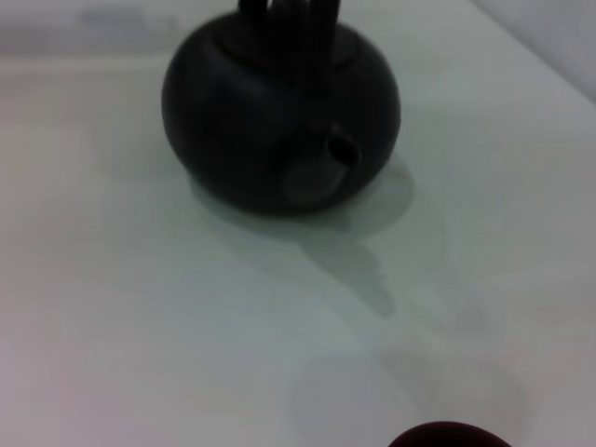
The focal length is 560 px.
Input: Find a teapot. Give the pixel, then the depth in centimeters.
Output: (x=279, y=120), 25.9 cm
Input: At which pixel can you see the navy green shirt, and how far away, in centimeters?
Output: I don't see the navy green shirt anywhere in the frame.
